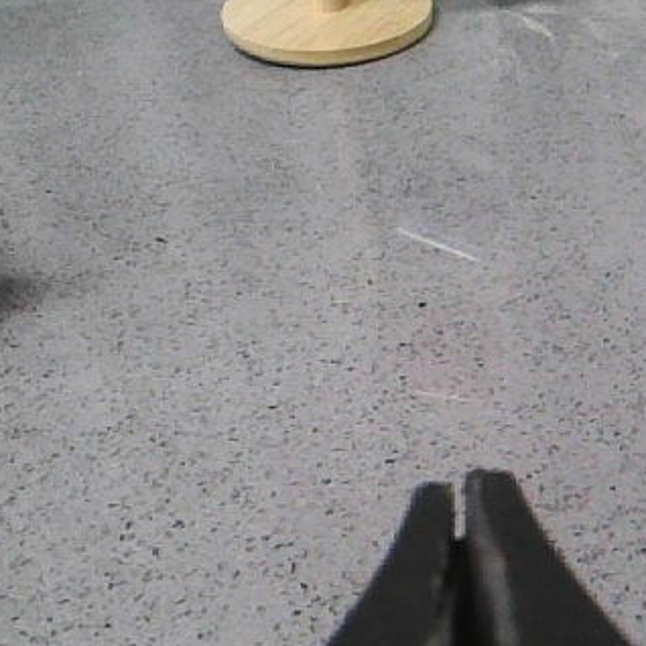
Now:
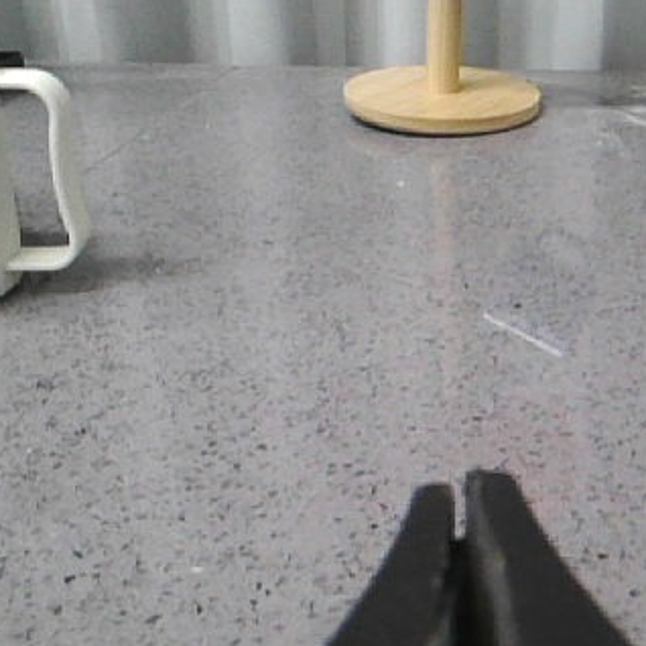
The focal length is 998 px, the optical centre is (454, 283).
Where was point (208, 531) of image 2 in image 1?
[135, 638]
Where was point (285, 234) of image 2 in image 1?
[179, 226]
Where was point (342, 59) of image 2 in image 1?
out of view
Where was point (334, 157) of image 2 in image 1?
[221, 107]
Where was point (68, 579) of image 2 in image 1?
out of view
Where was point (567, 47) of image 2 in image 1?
out of view
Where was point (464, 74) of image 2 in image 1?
out of view
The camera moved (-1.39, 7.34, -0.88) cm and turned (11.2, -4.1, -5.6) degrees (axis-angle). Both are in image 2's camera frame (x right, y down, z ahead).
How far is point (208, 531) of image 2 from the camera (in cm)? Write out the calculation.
In image 1: (135, 638)
Lens distortion: small
Without the rotation = (135, 638) rotated by (-11.2, 4.1, 5.6) degrees = (142, 833)
Disparity in y = 833 − 531 = 302 px
Pixels from centre = 833 − 283 = 550 px
Depth = (focal length × move down − pixels from centre × move ahead) / disparity = (998 × 7.34 − 550 × (-0.88)) / 302 = (7325.32 − (-484)) / 302 = 7809.32 / 302 = 25.9 cm
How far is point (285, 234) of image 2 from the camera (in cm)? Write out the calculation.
In image 1: (179, 226)
Lens distortion: small
Without the rotation = (179, 226) rotated by (-11.2, 4.1, 5.6) degrees = (251, 398)
Disparity in y = 398 − 234 = 164 px
Pixels from centre = 398 − 283 = 115 px
Depth = (focal length × move down − pixels from centre × move ahead) / disparity = (998 × 7.34 − 115 × (-0.88)) / 164 = (7325.32 − (-101.2)) / 164 = 7426.52 / 164 = 45.3 cm
